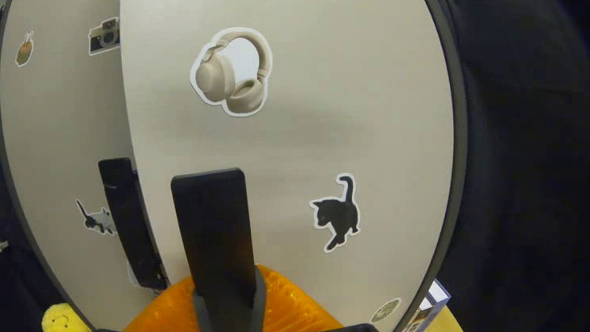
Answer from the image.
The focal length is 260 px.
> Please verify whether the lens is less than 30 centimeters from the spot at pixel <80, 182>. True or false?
True
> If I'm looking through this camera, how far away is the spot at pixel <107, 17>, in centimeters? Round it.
15 centimeters
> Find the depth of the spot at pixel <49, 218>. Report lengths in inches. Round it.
8 inches
